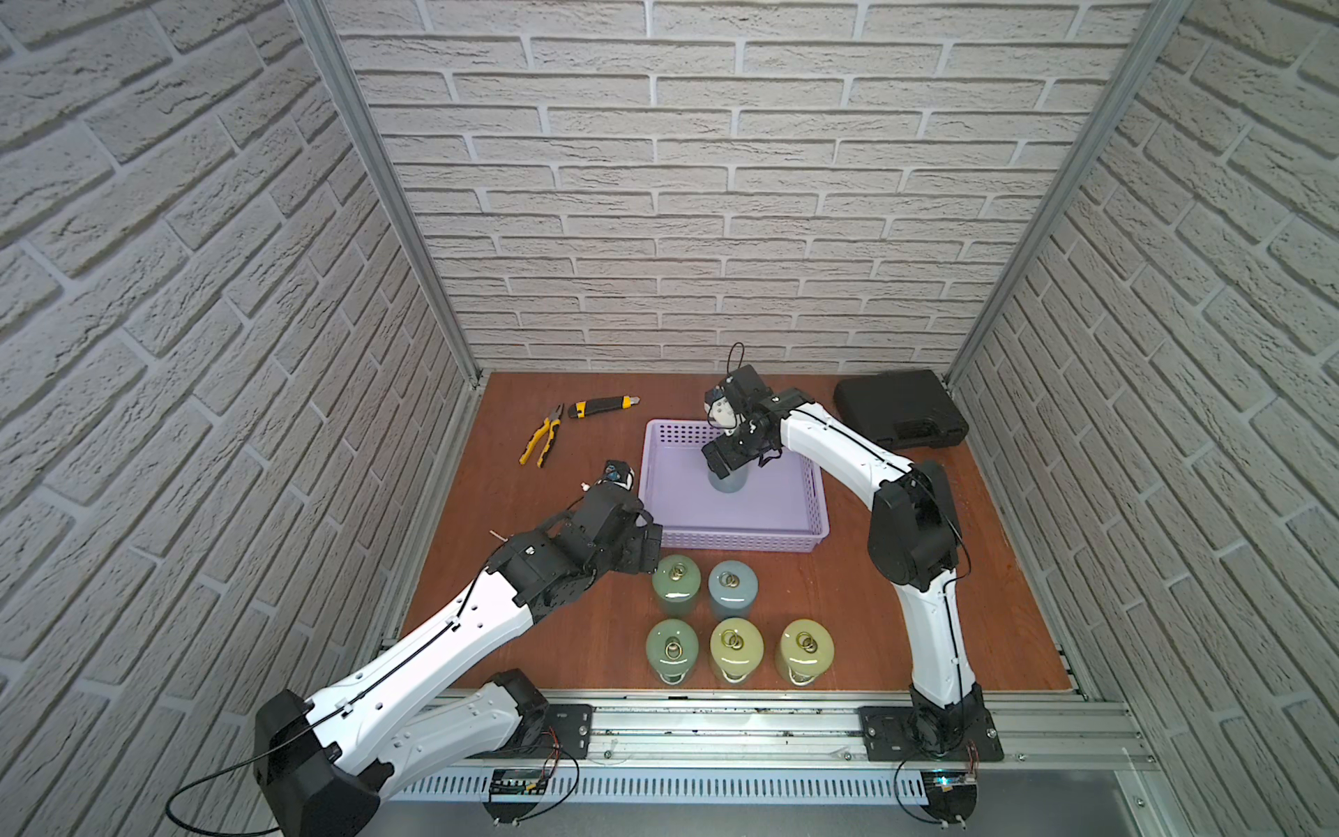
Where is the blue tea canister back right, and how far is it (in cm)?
(732, 584), 80.9 cm
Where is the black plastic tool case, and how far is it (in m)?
(911, 409), 1.100 m
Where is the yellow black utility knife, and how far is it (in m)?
(576, 410), 1.139 m
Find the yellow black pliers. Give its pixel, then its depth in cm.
(549, 426), 110.6 cm
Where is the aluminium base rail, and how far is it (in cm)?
(673, 748), 74.7 cm
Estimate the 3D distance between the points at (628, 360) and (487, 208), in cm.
44.5
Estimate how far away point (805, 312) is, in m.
1.131
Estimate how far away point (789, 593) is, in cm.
89.6
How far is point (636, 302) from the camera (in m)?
1.113
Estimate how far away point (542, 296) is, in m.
1.097
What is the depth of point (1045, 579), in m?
0.960
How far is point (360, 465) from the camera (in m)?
0.849
